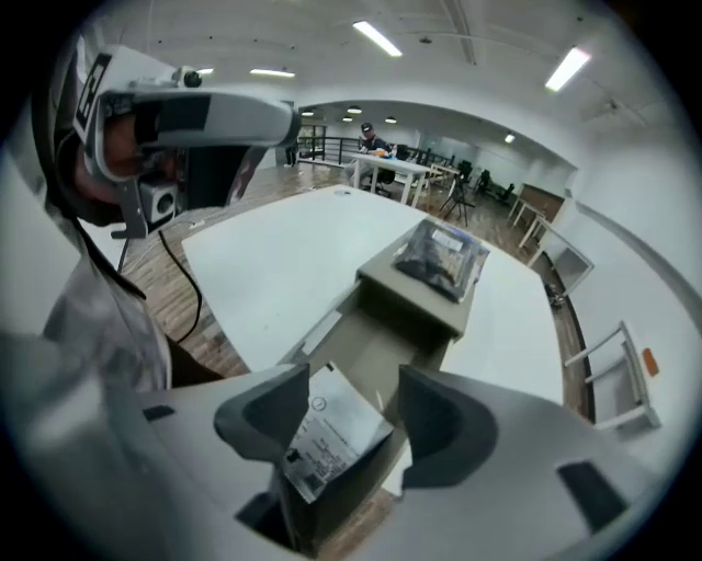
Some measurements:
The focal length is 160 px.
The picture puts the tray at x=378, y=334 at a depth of 0.18 m.
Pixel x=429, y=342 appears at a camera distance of 0.17 m.
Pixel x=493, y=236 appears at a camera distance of 2.42 m.
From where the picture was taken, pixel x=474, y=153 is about 3.83 m away.
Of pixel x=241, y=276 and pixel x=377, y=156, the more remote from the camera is pixel x=377, y=156.
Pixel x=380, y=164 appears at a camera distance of 1.72 m.
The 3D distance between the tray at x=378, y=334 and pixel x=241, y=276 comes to 0.22 m.
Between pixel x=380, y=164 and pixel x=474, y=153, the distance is 5.07 m.
